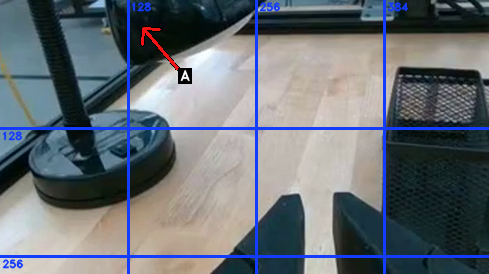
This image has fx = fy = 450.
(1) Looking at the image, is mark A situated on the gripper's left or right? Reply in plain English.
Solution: Hmm, left.
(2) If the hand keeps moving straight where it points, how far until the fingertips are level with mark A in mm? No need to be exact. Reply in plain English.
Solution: Around 203 millimetres forward.
